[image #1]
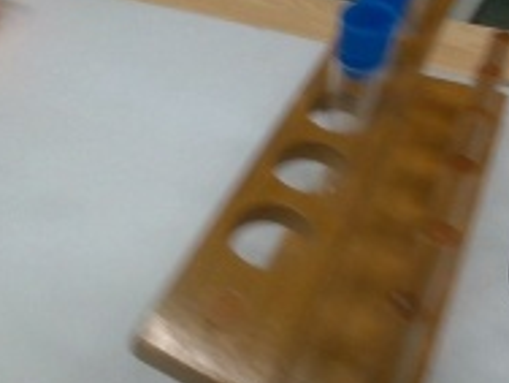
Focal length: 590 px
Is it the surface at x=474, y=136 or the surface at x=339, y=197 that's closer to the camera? The surface at x=339, y=197 is in front.
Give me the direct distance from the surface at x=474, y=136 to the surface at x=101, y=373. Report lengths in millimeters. That's roughly 163 mm.
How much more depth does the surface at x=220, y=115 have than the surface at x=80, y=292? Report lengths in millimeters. 85 mm farther.
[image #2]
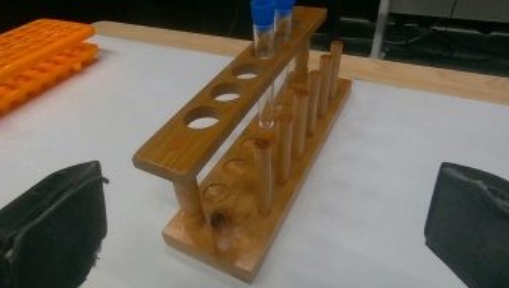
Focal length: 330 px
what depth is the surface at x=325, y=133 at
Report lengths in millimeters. Somewhere near 291 mm.
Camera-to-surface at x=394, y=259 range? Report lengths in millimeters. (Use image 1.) The depth is 248 mm.
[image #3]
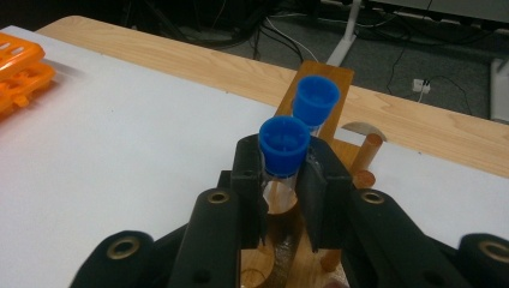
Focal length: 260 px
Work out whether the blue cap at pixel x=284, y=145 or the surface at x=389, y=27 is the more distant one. The surface at x=389, y=27 is deeper.
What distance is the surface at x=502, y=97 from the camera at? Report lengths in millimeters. Estimated at 1166 mm.
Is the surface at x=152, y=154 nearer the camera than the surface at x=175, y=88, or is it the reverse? That would be the surface at x=152, y=154.
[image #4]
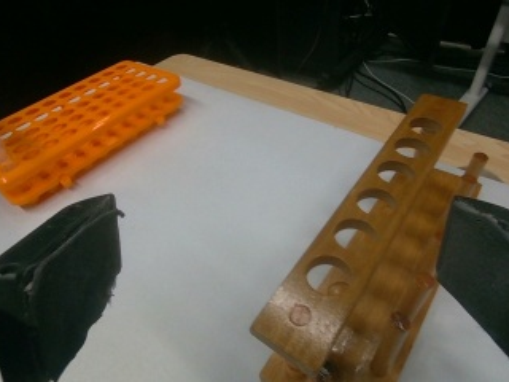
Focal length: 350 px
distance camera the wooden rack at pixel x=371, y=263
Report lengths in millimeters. Roughly 178 mm.
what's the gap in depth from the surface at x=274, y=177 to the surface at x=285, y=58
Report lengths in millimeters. by 1227 mm
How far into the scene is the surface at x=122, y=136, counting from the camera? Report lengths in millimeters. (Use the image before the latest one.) 256 mm from the camera.
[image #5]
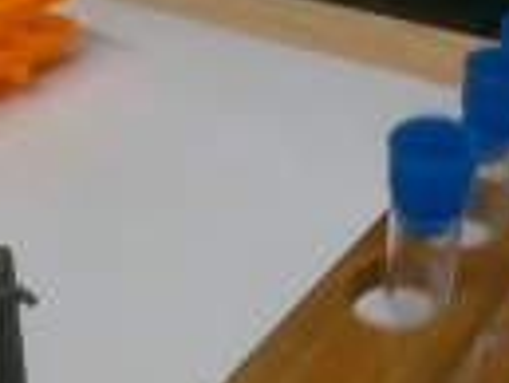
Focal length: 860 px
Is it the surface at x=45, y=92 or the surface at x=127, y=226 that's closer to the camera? The surface at x=127, y=226 is closer.
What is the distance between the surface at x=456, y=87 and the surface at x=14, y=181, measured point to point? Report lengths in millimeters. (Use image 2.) Just about 473 mm.
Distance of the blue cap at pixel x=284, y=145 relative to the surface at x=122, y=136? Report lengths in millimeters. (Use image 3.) They're about 227 mm apart.
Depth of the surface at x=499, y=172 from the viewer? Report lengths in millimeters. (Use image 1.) It's roughly 304 mm from the lens.
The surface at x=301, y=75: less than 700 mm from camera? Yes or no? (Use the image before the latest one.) no
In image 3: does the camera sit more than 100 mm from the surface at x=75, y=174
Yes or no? yes
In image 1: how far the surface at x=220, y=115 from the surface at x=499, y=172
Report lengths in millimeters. 144 mm or so.
